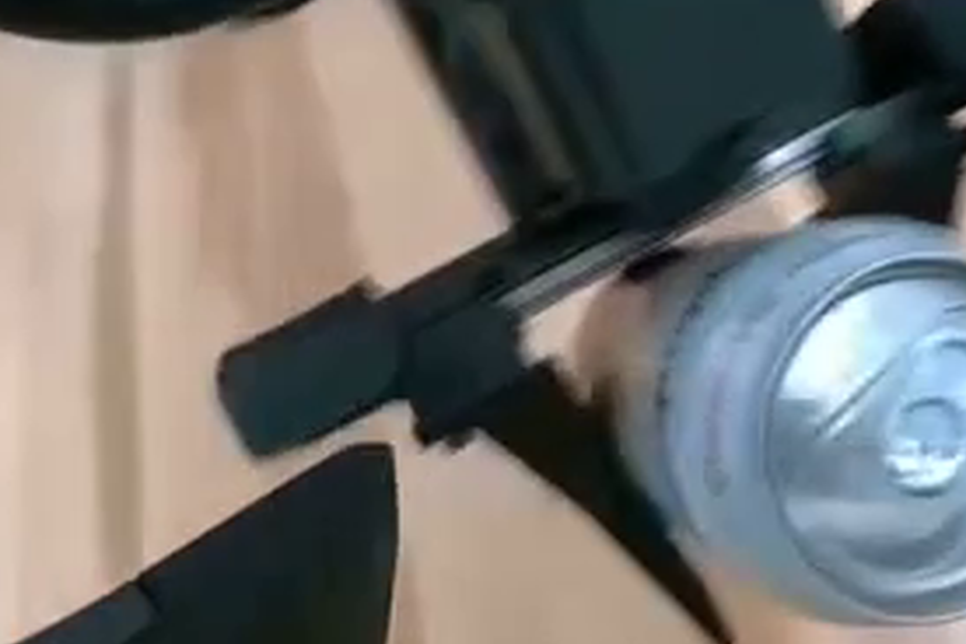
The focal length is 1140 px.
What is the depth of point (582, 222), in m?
0.212
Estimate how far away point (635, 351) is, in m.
0.196
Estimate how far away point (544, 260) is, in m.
0.208
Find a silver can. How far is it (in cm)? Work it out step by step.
Location: (838, 386)
Opposite edges: (771, 238), (943, 617)
Apparent span = sqrt((943 - 771)**2 + (617 - 238)**2) = 416 px
Physical span ~ 6.2 cm
Distance = focal length * physical span / apparent span = 1140 * 6.2 / 416 = 17.0 cm
